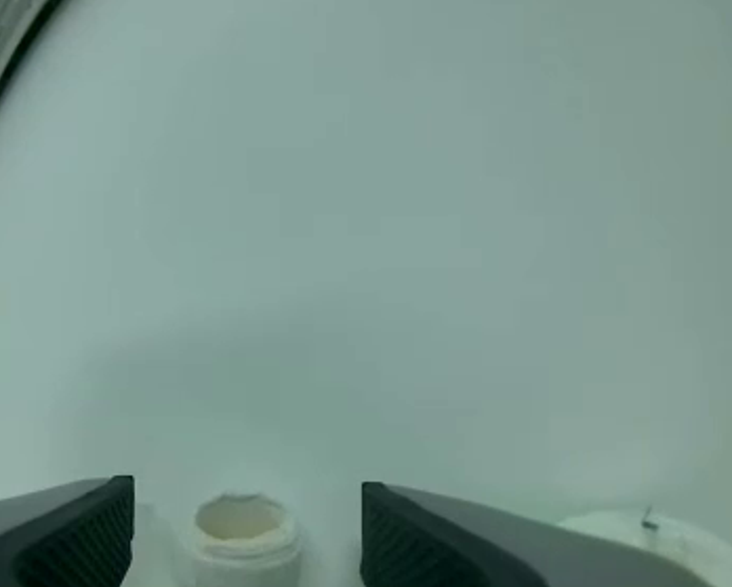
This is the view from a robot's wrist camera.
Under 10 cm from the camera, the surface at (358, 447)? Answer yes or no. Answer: no
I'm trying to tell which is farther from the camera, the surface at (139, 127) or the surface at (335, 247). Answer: I think the surface at (139, 127).
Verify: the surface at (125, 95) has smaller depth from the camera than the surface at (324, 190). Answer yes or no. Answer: no
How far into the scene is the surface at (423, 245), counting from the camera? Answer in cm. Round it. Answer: 15 cm from the camera.
